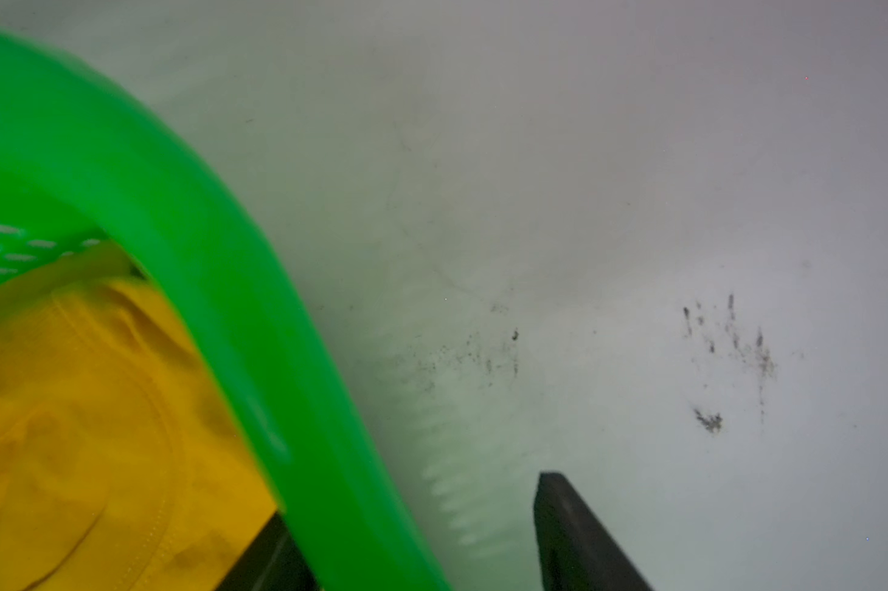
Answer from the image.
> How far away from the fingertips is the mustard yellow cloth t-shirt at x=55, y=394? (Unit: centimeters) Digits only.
11.3
